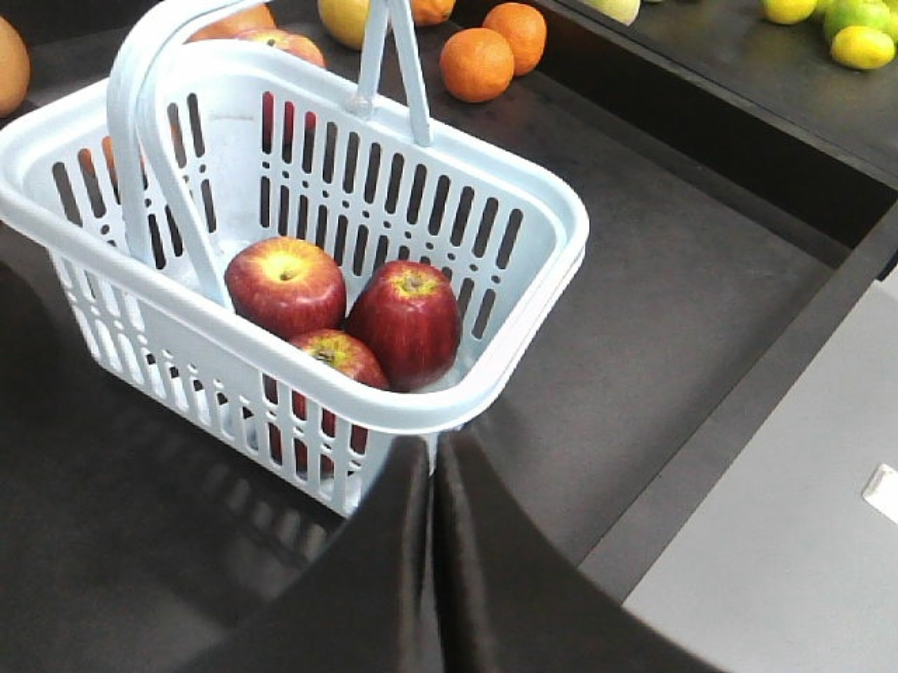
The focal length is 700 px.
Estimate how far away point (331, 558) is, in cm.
7.9
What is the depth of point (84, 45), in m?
0.691
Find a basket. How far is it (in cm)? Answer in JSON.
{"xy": [244, 143], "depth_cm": 46.4}
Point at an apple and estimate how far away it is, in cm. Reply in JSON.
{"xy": [407, 316], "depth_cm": 40.1}
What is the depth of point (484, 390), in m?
0.288
